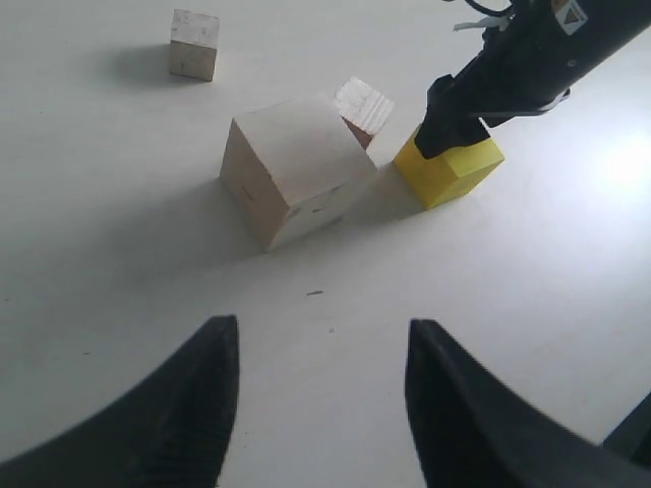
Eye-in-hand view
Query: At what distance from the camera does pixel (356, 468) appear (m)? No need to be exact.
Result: 0.34 metres
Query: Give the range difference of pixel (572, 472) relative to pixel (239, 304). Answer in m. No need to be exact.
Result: -0.31 metres
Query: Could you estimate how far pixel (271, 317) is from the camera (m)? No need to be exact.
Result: 0.37 metres
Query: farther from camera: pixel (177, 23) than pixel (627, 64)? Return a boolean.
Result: false
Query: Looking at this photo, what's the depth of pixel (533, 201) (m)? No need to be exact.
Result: 0.51 metres
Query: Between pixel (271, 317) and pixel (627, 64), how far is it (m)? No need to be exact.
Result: 0.62 metres
